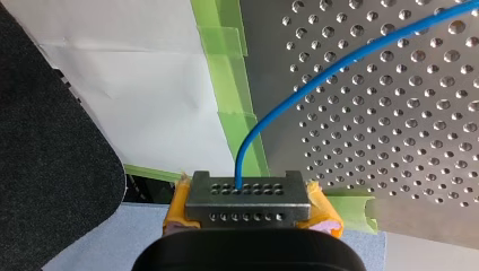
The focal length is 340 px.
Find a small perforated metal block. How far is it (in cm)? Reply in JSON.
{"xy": [270, 204], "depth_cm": 11.1}
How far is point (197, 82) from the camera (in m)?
0.340
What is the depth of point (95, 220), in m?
0.501
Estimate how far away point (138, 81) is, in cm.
38.4
